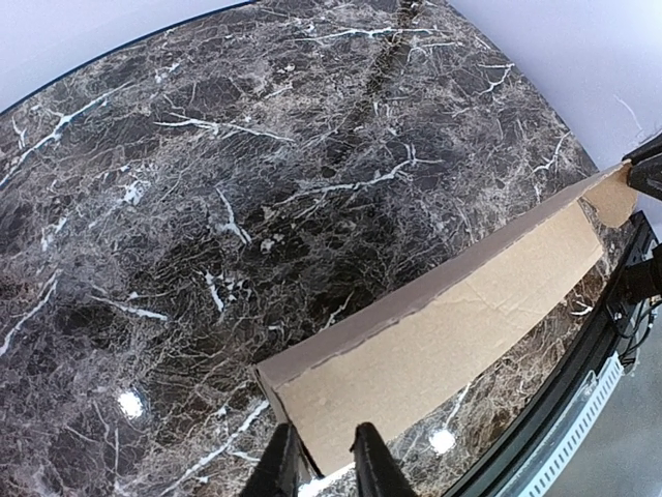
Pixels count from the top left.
Tell me the sideways offset of the box seen at <445, 341> relative to the end effector. Use a full sentence. -> Centering the tool tip on the box seen at <445, 341> calls for a sideways translation of 2.3 in to the right.
What is the remaining forward travel for the fingers to reach the box seen at <445, 341>? Use a full sentence. -> The gripper's remaining advance to be level with the box seen at <445, 341> is 2.8 in.
